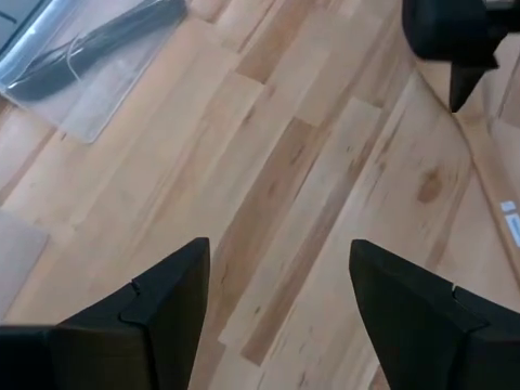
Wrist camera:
### In the photo, does the spoon @ <504, 211> appear to the left of the hand? True or false?
False.

### What's the approach distance from the fingertips to the spoon @ <504, 211>?
20.6 centimetres or so.

